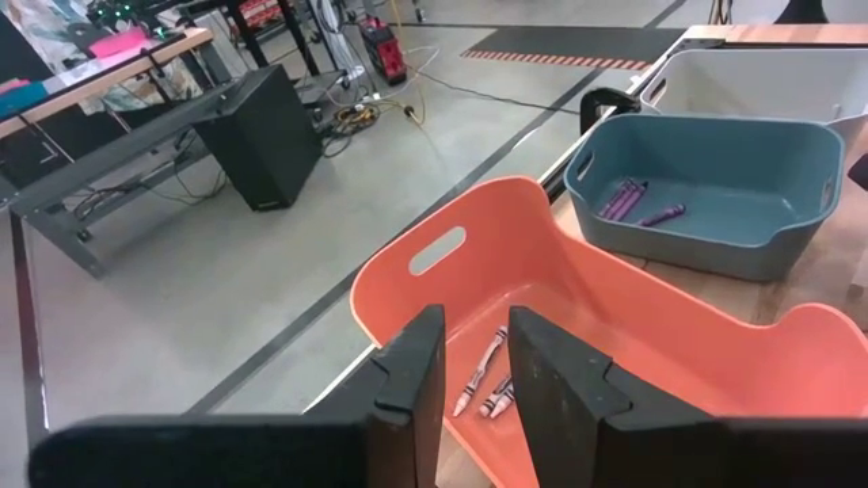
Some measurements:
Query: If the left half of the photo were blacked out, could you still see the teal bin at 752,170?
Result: Yes.
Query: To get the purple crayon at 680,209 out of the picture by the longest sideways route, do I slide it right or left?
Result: Left.
